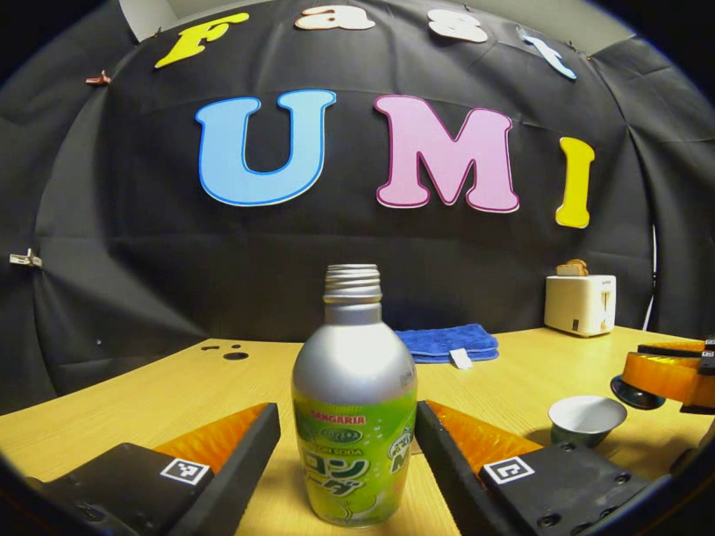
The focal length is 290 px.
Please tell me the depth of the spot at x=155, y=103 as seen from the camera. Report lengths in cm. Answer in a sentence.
Seen from the camera, the spot at x=155, y=103 lies at a depth of 48.1 centimeters.
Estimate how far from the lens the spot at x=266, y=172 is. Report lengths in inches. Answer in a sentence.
The spot at x=266, y=172 appears at a camera distance of 21.0 inches.
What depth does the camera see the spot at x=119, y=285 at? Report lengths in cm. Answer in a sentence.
Relative to the camera, the spot at x=119, y=285 sits at a depth of 53.0 centimeters.
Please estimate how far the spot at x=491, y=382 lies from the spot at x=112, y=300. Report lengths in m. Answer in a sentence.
A string stretched from the spot at x=491, y=382 to the spot at x=112, y=300 would measure 0.880 meters.
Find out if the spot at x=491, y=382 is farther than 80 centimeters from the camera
no
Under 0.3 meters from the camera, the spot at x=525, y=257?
no
